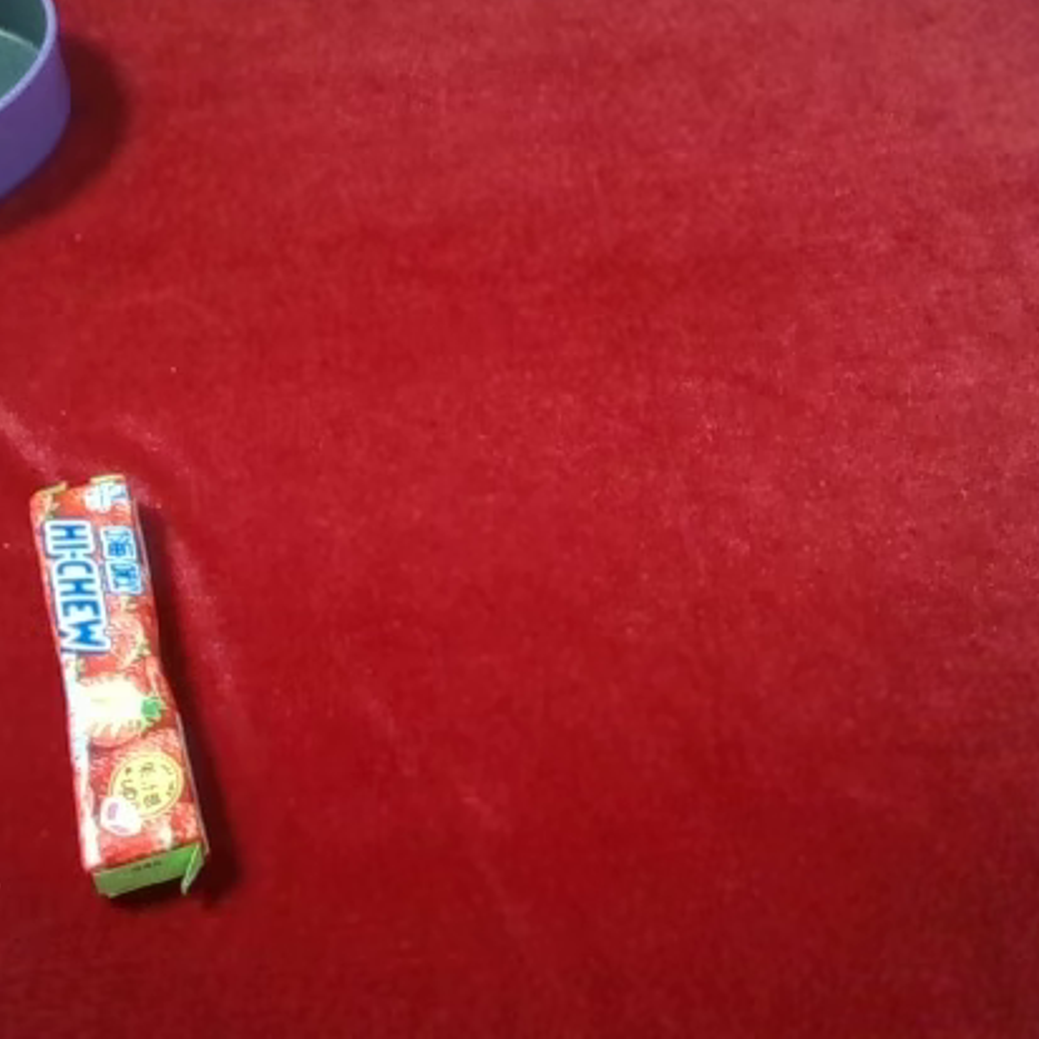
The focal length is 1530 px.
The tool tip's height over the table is 265 mm.
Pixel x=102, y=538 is 18 mm above the table.
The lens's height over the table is 376 mm.
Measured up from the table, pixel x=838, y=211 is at 0 mm.
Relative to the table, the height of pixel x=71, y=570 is 19 mm.
